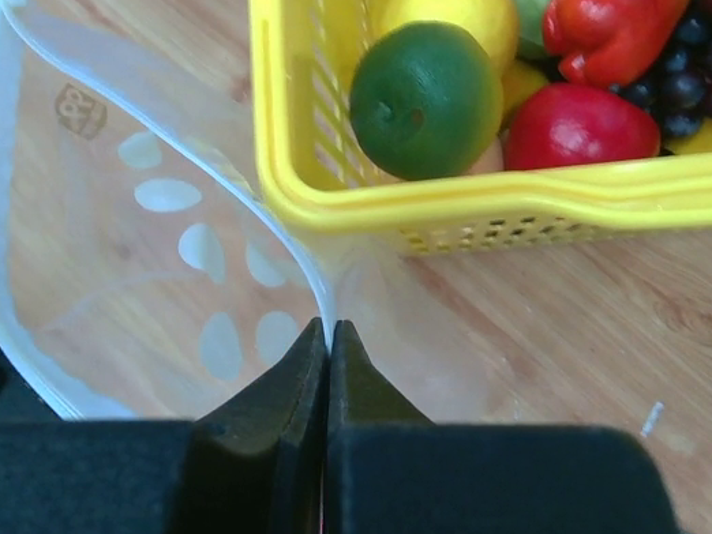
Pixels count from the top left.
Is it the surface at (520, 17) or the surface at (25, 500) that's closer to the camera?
The surface at (25, 500), by the look of it.
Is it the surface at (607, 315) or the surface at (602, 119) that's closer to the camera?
The surface at (602, 119), by the look of it.
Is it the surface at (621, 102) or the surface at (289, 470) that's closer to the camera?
The surface at (289, 470), by the look of it.
